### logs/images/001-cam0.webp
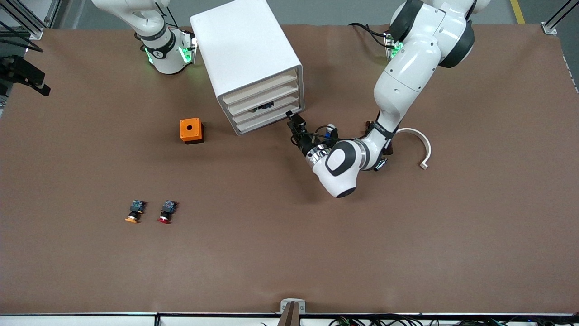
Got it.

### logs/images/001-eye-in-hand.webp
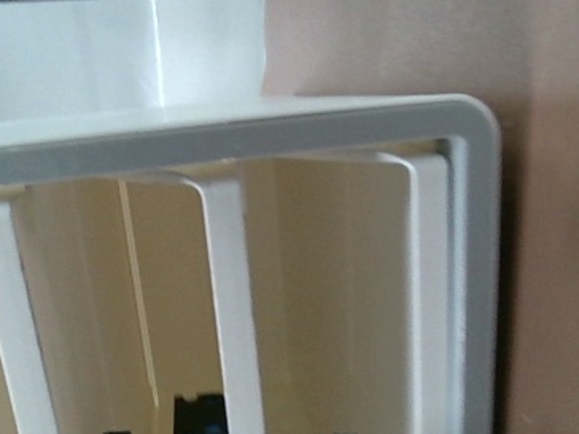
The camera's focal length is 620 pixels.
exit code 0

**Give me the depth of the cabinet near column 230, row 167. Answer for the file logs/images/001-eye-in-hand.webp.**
7.2 inches.

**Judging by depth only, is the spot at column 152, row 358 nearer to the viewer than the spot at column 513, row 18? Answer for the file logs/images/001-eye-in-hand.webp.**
No.

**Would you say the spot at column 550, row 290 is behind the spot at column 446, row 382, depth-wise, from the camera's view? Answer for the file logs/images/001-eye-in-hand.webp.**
No.

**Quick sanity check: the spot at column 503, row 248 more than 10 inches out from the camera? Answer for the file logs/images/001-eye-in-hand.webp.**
No.

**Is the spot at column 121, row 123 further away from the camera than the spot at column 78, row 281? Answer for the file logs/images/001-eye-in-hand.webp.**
No.

